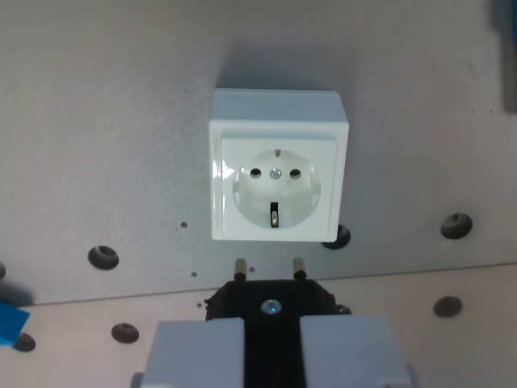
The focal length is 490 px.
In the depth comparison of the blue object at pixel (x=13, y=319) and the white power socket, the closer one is the white power socket.
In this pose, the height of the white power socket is 0.051 m.
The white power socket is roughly 0.058 m across.
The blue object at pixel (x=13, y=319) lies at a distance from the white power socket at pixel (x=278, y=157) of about 0.195 m.
